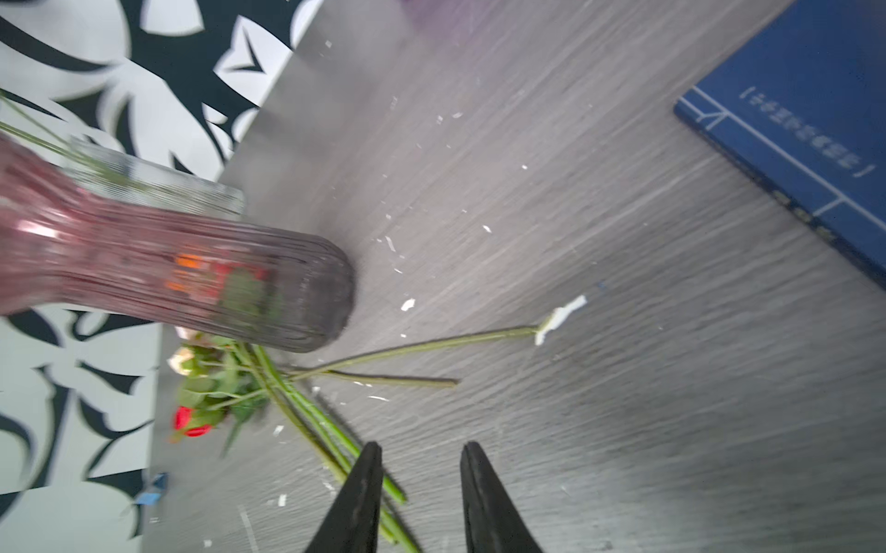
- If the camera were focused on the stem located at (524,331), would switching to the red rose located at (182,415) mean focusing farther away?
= yes
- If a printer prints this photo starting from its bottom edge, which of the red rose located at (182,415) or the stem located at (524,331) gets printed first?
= the red rose
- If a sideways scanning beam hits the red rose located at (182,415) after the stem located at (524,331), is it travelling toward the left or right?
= left
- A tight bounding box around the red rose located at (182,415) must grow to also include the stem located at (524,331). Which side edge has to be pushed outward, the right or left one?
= right
